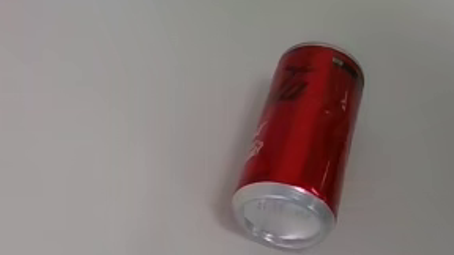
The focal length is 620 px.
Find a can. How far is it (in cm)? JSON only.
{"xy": [298, 145], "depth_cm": 29.8}
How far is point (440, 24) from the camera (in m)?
0.45
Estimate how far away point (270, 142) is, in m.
0.30
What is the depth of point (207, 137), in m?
0.35
